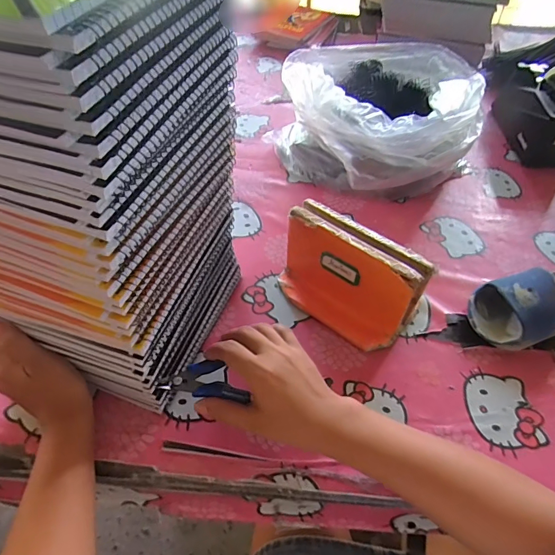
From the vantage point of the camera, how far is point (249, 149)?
707 millimetres

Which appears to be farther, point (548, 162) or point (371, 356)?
point (548, 162)

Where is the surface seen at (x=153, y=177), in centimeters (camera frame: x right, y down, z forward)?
(-8.4, -6.7, 27.3)

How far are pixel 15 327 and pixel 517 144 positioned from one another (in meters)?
0.804

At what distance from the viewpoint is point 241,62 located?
933mm

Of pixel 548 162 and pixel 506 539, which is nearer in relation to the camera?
pixel 506 539

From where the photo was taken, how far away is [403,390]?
0.433 meters

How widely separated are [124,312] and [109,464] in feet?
0.573

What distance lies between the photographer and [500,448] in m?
0.398

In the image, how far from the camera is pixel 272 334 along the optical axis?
0.377m

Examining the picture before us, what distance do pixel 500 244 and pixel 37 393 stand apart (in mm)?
599

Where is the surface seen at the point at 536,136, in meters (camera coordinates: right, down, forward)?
(0.433, -0.235, 0.676)

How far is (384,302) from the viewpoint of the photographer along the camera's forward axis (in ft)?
1.406

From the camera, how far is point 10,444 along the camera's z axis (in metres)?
0.381

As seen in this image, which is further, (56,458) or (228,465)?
(228,465)

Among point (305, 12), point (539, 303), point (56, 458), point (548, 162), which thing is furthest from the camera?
point (305, 12)

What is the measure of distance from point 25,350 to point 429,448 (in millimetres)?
350

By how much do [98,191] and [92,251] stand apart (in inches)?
1.91

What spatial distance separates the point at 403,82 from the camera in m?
0.606

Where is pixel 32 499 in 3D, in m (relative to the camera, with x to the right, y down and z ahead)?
(-0.188, 0.170, 0.310)

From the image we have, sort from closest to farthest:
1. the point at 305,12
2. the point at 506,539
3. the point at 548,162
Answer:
the point at 506,539, the point at 548,162, the point at 305,12

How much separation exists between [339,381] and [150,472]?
0.206 metres

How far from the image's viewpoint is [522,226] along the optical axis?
0.613m
